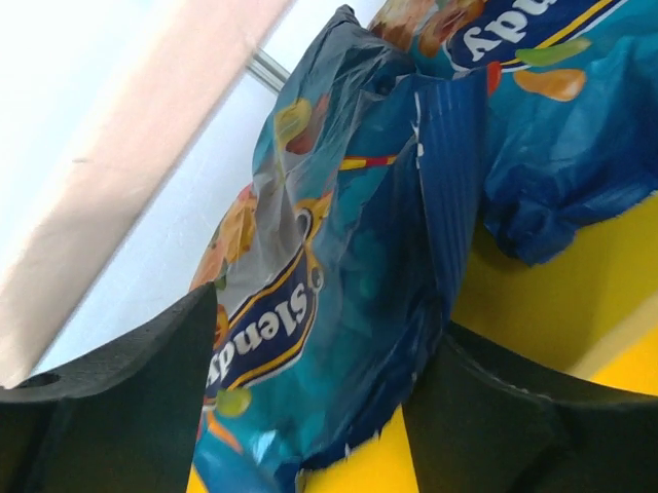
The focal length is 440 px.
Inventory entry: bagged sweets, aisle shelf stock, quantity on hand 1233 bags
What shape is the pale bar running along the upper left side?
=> It is long and straight, like a narrow rectangular strip.
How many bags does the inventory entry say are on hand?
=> 1233 bags
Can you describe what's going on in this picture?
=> Two black gripper fingers are positioned around a shiny blue plastic bag with colorful pictures on it. A second, similar bag lies to the upper right, and a yellow surface is visible beneath them. A pale strip and a whitish-grey area fill the left side.
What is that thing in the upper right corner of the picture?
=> A blue plastic packet
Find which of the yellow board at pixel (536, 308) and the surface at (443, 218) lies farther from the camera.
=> the yellow board at pixel (536, 308)
